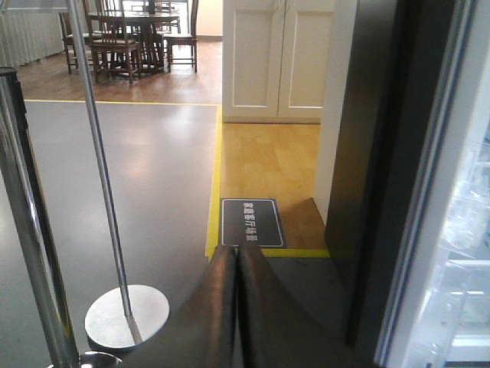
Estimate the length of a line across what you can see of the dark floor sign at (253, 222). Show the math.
Physical span ~ 29.5 cm
Edges: (221, 222), (281, 223)
Span in pixels = sqrt((281 - 221)**2 + (223 - 222)**2) = 60 px
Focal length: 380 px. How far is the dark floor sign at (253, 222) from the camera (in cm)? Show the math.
Distance = focal length * physical span / span in pixels = 380 * 29.5 / 60 = 186.8 cm
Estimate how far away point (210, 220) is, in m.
1.863
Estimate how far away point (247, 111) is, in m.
3.342
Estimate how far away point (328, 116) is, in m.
1.811
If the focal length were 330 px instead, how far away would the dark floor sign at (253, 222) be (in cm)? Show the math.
Distance = focal length * physical span / span in pixels = 330 * 29.5 / 60 = 162.2 cm
